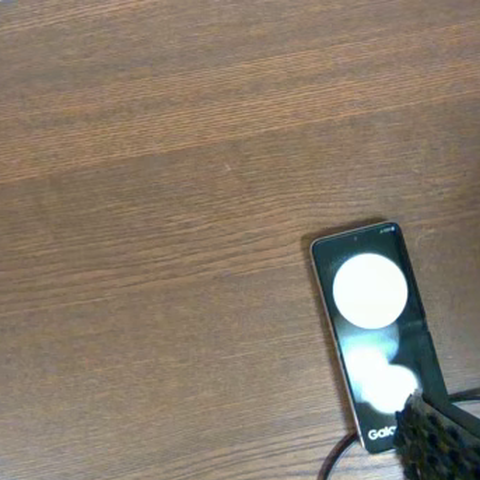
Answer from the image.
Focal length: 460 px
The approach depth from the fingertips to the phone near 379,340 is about 20.6 centimeters.
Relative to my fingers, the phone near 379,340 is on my right.
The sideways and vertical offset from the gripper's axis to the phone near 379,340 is 13.7 centimeters to the right and 13.7 centimeters down.
